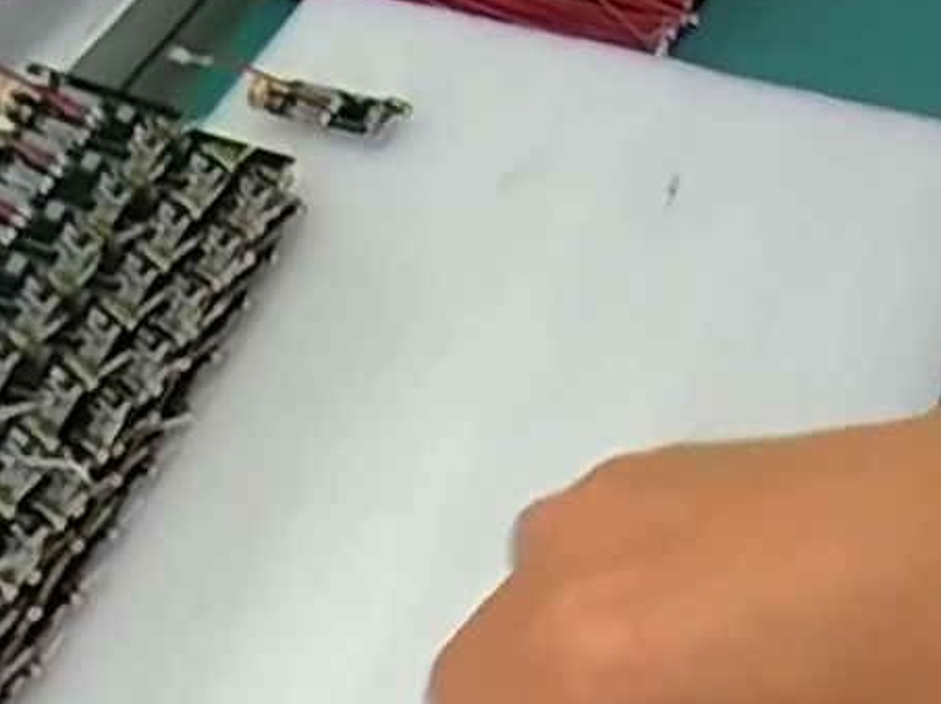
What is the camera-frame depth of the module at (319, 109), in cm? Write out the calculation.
Edges: (248, 84), (407, 115)
Physical size across the view ~ 4.6 cm
Apparent size = sqrt((407 - 248)**2 + (115 - 84)**2) = 162 px
Focal length ~ 1360 px
Depth = focal length * physical size / apparent size = 1360 * 4.6 / 162 = 38.6 cm
